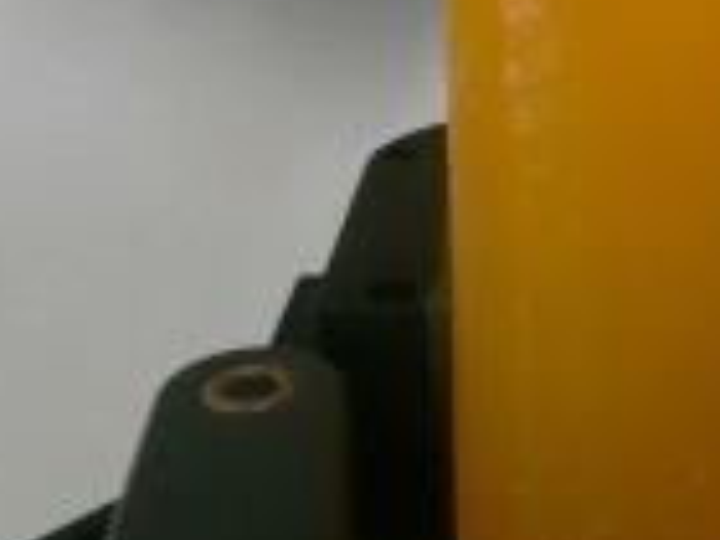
how far is the point at (439, 105) from the point at (635, 172) in real life
[A] 14cm [B] 8cm [C] 5cm
=> A
For this image, determine the depth of the orange bar near (707, 249).
[A] 7cm [B] 4cm
=> A
What is the distance between the camera and the point at (439, 105)?
[A] 21cm [B] 12cm
=> A
How far from the orange bar near (707, 249) is the point at (79, 239)?
[A] 16cm [B] 34cm [C] 8cm [D] 71cm
=> A
What depth would a depth sensor at the camera report for the point at (306, 264)?
[A] 21cm [B] 14cm
=> A
